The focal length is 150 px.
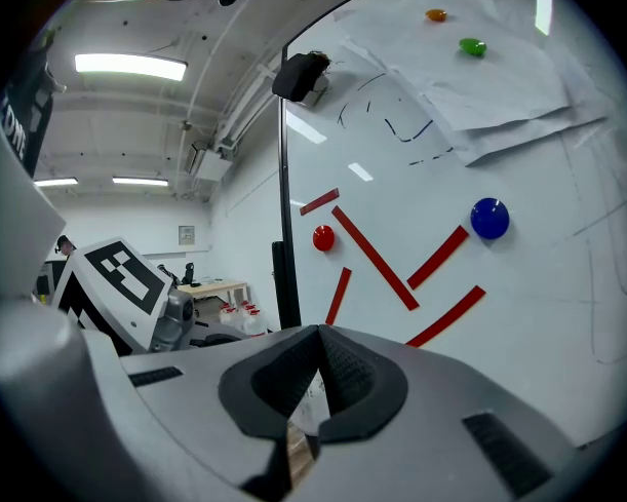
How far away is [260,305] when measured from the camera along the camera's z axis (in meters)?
2.114

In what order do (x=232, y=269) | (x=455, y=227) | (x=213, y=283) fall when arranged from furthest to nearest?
(x=232, y=269) → (x=213, y=283) → (x=455, y=227)

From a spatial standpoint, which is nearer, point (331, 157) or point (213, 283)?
point (331, 157)

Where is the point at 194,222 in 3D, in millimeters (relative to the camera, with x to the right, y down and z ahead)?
(-3197, -761, 3570)

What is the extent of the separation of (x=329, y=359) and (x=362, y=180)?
0.157m

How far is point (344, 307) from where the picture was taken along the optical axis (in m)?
0.168

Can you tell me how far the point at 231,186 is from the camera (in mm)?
2712

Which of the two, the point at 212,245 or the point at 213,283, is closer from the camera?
the point at 213,283

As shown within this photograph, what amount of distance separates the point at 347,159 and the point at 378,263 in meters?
0.116

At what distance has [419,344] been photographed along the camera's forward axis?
0.112 meters

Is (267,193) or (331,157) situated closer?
(331,157)

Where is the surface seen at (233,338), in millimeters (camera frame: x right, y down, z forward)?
(-84, 91, 141)

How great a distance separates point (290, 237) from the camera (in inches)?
8.77

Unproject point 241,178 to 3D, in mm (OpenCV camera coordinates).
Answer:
(-1240, -1247, 2395)

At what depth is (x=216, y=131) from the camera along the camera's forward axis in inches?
74.17

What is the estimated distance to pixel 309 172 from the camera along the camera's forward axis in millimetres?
193

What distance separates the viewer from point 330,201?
0.566ft

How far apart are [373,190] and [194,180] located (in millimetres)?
4274

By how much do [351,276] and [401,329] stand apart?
7.2 cm

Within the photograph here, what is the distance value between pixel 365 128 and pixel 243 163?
9.446 ft

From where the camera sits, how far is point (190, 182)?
9.666 feet

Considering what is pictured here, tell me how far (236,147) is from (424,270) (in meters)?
3.227

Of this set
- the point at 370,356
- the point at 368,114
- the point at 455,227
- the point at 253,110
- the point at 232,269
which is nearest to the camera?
the point at 370,356
